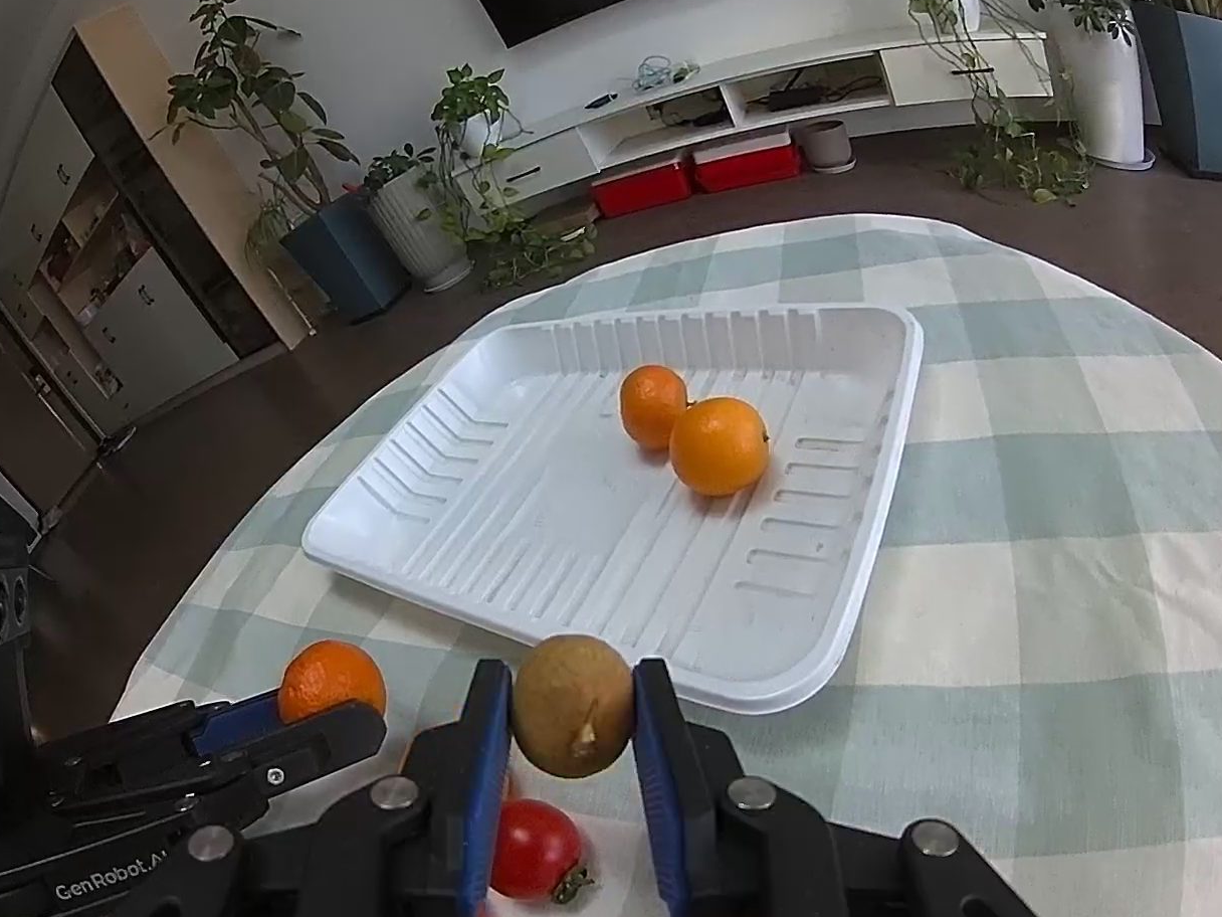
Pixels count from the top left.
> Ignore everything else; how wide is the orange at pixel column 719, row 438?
approximately 1.5 inches
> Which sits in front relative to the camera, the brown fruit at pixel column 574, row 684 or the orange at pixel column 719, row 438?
the brown fruit
